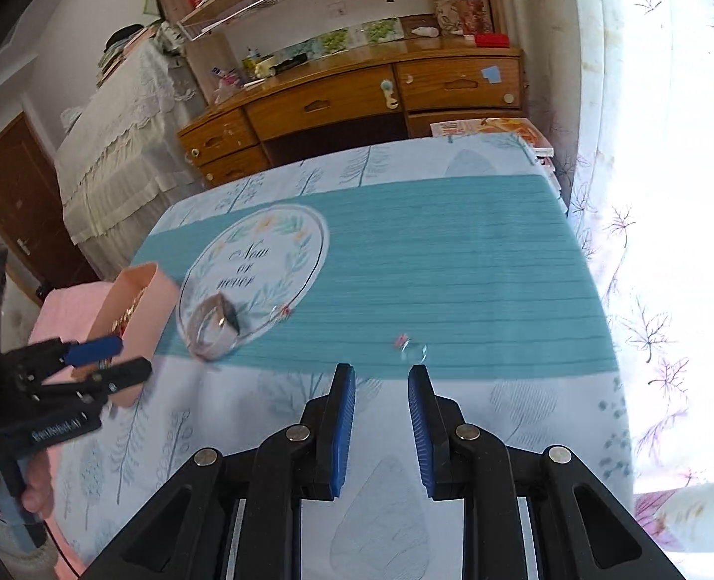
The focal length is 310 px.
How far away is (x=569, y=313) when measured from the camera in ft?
0.597

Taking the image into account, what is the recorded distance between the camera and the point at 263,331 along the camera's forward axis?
259 millimetres

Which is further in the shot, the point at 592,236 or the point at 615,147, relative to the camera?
the point at 592,236

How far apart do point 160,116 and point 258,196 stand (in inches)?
41.43

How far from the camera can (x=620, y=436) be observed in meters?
0.118

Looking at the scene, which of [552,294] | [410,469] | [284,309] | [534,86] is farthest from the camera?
[534,86]

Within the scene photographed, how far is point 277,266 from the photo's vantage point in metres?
0.306

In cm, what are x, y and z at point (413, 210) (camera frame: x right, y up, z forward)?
(5.6, 8.1, 29.8)

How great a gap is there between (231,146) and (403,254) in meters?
0.995

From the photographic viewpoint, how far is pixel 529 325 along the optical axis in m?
0.189

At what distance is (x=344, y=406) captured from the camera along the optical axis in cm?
8.9

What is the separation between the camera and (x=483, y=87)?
61.7 centimetres

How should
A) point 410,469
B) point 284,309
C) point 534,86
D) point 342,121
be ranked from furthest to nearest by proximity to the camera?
point 342,121 → point 534,86 → point 284,309 → point 410,469

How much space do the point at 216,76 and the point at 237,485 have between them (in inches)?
61.33

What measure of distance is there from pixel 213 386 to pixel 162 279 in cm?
16.3

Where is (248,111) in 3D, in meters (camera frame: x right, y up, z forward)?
(-0.365, 0.583, 0.828)

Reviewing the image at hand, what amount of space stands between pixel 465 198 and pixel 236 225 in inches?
11.67

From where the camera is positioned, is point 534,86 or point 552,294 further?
point 534,86

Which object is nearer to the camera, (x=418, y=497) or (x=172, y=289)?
(x=418, y=497)

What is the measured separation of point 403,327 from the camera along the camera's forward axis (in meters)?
0.219

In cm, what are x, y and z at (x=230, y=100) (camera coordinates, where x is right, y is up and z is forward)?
(-50.1, 72.8, 93.5)

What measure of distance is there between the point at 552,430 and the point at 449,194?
0.244 metres

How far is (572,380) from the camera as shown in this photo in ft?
0.503
